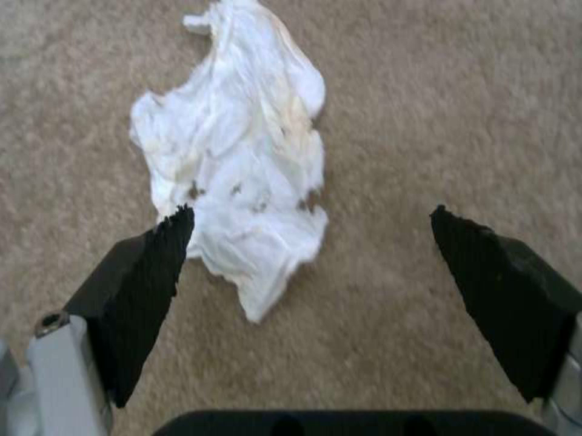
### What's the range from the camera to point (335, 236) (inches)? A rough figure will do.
about 5in

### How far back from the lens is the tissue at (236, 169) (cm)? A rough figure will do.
about 14cm

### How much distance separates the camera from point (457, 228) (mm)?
about 106mm

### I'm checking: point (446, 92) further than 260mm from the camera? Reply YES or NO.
NO

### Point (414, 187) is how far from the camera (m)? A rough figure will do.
about 0.13m

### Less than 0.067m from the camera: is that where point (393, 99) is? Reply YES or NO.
NO

